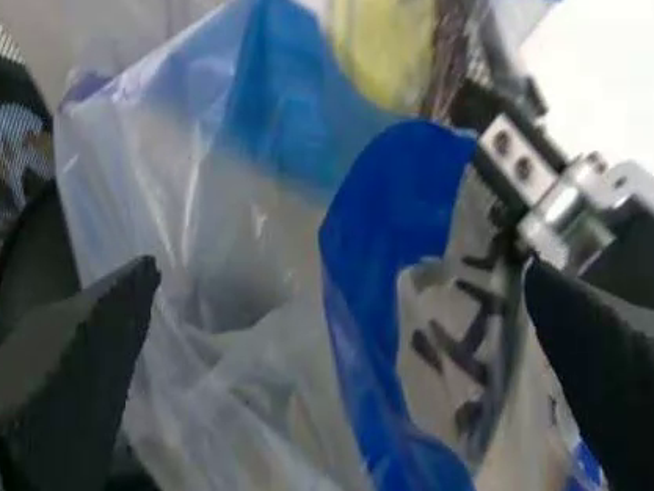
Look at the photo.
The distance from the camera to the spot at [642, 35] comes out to 21.1 inches.
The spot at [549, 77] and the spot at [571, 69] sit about 0.9 inches from each other.
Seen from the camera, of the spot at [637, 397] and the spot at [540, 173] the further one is the spot at [540, 173].
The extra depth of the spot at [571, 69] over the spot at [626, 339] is 17.8 inches.
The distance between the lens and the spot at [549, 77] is 21.7 inches.
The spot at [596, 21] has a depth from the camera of 20.4 inches.
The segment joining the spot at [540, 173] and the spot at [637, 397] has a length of 3.2 inches.
